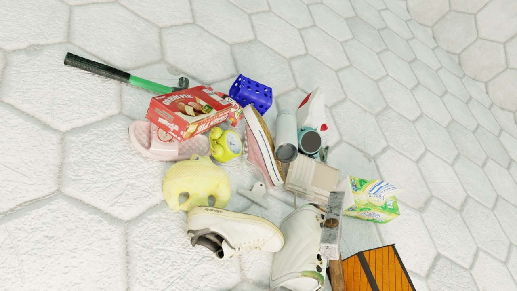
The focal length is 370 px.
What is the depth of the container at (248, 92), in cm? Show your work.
Edges: (231, 85), (271, 105)
True size across the view ≈ 13.8 cm
Size in pixels = sqrt((271 - 231)^2 + (105 - 85)^2) = 45 px
Distance = focal length * true size / size in pixels = 370 * 13.8 / 45 = 113.5 cm
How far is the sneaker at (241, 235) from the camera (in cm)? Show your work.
Edges: (187, 226), (283, 246)
True size across the view ≈ 22.2 cm
Size in pixels = sqrt((283 - 187)^2 + (246 - 226)^2) = 98 px
Distance = focal length * true size / size in pixels = 370 * 22.2 / 98 = 83.8 cm
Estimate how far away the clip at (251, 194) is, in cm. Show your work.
Edges: (237, 190), (270, 208)
True size across the view ≈ 10.1 cm
Size in pixels = sqrt((270 - 237)^2 + (208 - 190)^2) = 38 px
Distance = focal length * true size / size in pixels = 370 * 10.1 / 38 = 98.3 cm
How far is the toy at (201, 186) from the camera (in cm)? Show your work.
Edges: (162, 182), (229, 182)
True size across the view ≈ 16.2 cm
Size in pixels = 229 - 162 = 67 px
Distance = focal length * true size / size in pixels = 370 * 16.2 / 67 = 89.5 cm
